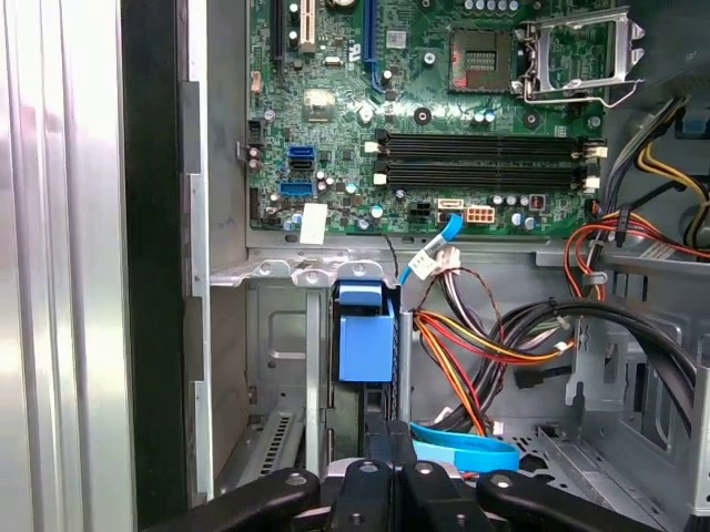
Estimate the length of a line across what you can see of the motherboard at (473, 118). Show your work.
Real span ≈ 24.1 cm
Endpoints: (250, 118), (602, 118)
Span in the image = 602 - 250 = 352 px
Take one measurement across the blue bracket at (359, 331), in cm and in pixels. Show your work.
Real span ≈ 2.1 cm
Endpoints: (340, 331), (394, 332)
Span in the image = √((394 - 340)² + (332 - 331)²) = 54 px
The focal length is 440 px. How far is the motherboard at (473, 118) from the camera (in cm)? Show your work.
Distance = focal length · real span / span in the image = 440 · 24.1 / 352 = 30.1 cm
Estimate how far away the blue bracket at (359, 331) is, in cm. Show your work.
Distance = focal length · real span / span in the image = 440 · 2.1 / 54 = 17.1 cm
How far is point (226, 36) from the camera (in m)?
0.256
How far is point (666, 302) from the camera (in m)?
0.236
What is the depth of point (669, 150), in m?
0.310
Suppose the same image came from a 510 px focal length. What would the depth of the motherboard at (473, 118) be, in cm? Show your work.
Distance = focal length · real span / span in the image = 510 · 24.1 / 352 = 34.9 cm
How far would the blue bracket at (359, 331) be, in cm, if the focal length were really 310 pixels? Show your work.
Distance = focal length · real span / span in the image = 310 · 2.1 / 54 = 12.1 cm
